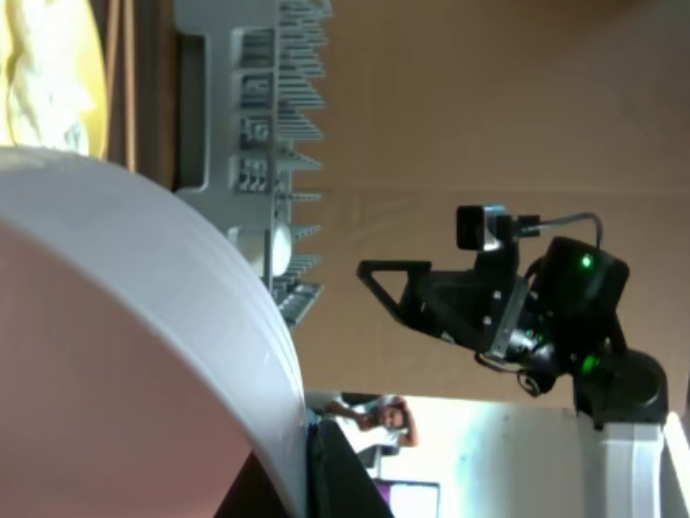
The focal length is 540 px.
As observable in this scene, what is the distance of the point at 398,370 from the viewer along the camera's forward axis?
1.078 meters

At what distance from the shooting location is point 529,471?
11.040 feet

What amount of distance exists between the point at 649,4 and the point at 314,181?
2.171 feet

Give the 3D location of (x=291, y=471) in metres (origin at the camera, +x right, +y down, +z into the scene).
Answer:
(-0.007, 0.029, 0.071)

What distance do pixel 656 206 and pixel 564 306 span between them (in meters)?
0.633

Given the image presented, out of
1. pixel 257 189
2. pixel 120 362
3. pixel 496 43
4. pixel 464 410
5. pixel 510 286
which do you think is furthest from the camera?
pixel 464 410

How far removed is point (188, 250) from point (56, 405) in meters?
0.077

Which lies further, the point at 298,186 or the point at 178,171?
the point at 298,186

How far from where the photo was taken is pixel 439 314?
44.6 centimetres

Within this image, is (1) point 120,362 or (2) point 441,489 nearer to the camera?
(1) point 120,362

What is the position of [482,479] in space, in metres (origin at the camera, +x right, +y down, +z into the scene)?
(0.838, 1.361, 3.382)

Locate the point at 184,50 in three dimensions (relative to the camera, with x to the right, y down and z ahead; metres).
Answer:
(-0.156, -0.203, 0.505)

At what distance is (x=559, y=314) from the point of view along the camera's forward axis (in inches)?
19.82

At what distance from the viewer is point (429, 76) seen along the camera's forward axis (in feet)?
3.307

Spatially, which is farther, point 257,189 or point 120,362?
point 257,189

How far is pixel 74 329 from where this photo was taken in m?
0.122

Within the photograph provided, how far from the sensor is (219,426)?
4.96 inches

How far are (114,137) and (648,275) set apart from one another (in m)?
0.969

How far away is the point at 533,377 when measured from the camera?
520 millimetres

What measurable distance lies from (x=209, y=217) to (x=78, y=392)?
398 mm

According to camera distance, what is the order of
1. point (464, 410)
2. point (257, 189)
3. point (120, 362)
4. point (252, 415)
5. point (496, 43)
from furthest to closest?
point (464, 410) → point (496, 43) → point (257, 189) → point (120, 362) → point (252, 415)

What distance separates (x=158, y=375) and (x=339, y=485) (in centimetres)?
7.1

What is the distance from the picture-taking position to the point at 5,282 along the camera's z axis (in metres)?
0.112
